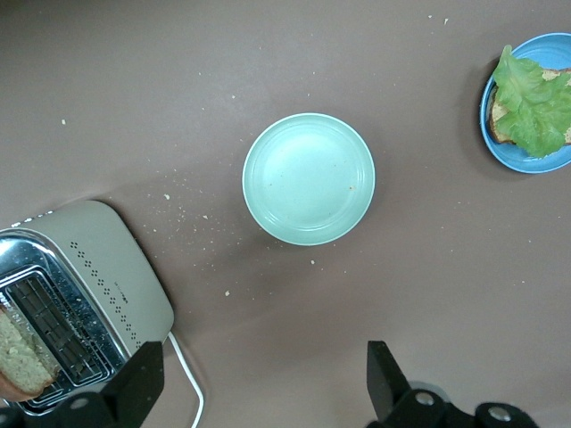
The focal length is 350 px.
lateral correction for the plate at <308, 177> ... right
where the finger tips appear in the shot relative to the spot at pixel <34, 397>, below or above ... above
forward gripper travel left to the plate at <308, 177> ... 14.8 inches
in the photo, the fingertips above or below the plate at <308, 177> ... below
